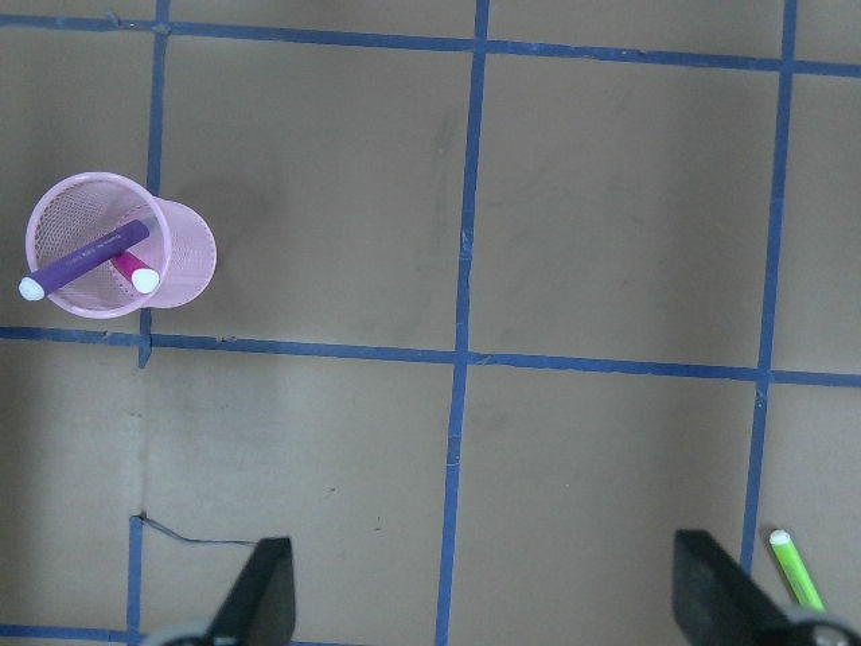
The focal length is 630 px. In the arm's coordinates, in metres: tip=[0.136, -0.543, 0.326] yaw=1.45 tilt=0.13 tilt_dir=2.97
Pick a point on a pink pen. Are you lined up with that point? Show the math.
Pink pen: pixel (127, 263)
Spot straight below the gripper: (448, 404)
Offset right in the picture ~ -0.209 m
Offset up in the picture ~ 0.106 m
Picture right, in the arm's axes = (cos(yaw), sin(yaw)) = (cos(1.45), sin(1.45)) = (0.121, 0.993)
Picture up, in the arm's axes = (-sin(yaw), cos(yaw)) = (-0.993, 0.121)
Move = offset right * picture right + offset up * picture up = -0.209 * (0.121, 0.993) + 0.106 * (-0.993, 0.121) = (-0.131, -0.195) m
Goal = tip + move = (0.136, -0.543) + (-0.131, -0.195) = (0.005, -0.738) m
Length of the move = sqrt((-0.131)**2 + (-0.195)**2) = 0.235 m
Lined up (within 0.02 m)? 0.235 >= 0.02, so no
